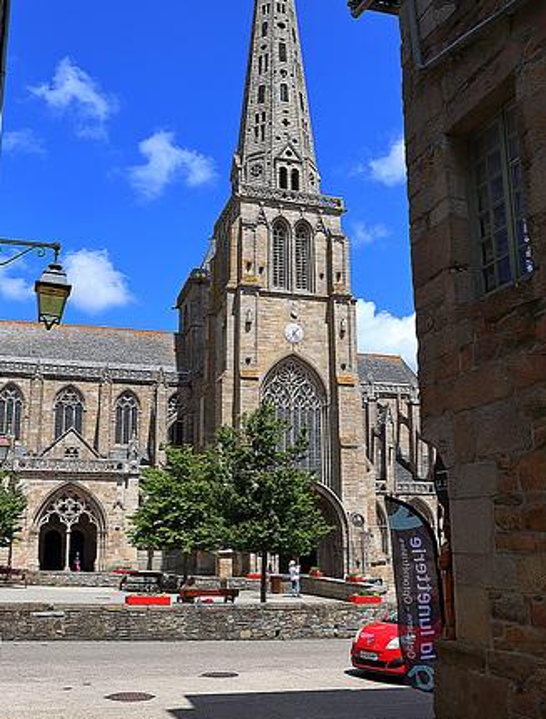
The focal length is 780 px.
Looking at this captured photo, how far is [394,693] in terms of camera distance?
41.4 feet

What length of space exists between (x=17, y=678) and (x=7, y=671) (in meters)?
0.77

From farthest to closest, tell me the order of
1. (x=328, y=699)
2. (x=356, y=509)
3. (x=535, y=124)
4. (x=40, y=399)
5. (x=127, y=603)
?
1. (x=40, y=399)
2. (x=356, y=509)
3. (x=127, y=603)
4. (x=328, y=699)
5. (x=535, y=124)

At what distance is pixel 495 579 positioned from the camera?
6166mm

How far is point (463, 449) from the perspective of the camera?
266 inches

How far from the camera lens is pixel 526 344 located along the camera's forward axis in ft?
19.5

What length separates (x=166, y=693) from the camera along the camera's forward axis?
11597 mm

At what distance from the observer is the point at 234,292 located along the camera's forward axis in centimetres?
4421

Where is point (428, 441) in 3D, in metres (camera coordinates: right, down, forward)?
(1.48, 0.77, 7.53)

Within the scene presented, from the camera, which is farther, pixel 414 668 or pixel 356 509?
pixel 356 509

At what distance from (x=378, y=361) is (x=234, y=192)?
901 inches

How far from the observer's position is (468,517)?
6591mm

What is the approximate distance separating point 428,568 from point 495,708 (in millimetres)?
1754

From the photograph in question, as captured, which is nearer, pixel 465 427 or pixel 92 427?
pixel 465 427

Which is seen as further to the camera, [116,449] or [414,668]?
[116,449]

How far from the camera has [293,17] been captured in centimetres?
5615

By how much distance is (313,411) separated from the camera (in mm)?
45261

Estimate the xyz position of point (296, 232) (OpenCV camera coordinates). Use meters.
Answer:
(1.45, -7.85, 47.49)

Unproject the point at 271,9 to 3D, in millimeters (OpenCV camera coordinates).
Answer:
(-121, -25951, 55519)

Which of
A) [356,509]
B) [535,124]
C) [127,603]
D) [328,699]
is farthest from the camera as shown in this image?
[356,509]

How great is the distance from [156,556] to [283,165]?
25.6 meters

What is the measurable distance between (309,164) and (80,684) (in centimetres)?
4343

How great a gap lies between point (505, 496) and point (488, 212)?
2.54 meters
